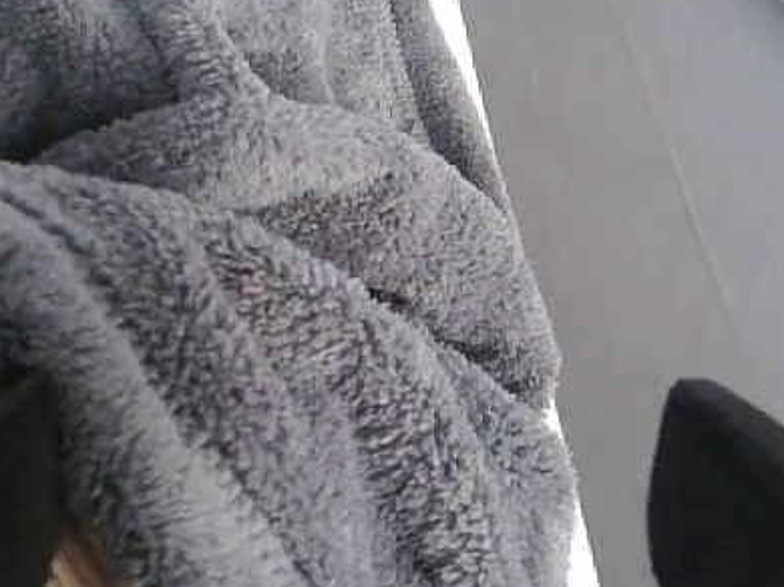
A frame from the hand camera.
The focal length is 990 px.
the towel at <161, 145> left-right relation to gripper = left
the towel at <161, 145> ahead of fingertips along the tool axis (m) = 0.101
